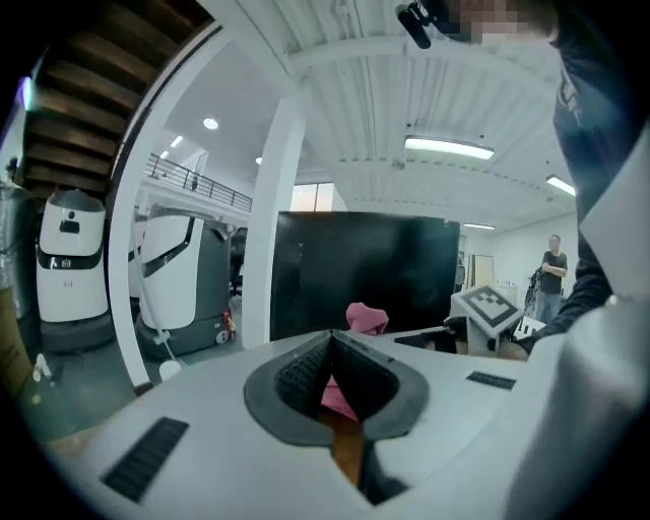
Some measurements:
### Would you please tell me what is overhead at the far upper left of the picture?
It appears to be the underside of a staircase with brown steps.

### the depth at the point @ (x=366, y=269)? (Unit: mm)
300 millimetres.

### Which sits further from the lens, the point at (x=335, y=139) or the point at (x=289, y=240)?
The point at (x=335, y=139).

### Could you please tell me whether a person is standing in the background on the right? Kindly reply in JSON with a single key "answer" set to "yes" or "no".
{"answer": "yes"}

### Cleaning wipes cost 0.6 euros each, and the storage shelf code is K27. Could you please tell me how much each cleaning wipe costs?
Each cleaning wipe costs 0.6 euros.

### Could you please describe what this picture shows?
A fisheye view over a gripper shows a bright indoor space with a large black panel, a pink item, white robot-like machines on the left and people on the right.

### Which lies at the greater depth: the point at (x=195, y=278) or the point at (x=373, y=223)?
Farther: the point at (x=195, y=278)

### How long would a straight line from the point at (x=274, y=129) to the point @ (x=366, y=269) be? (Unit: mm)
Somewhere around 1566 millimetres.

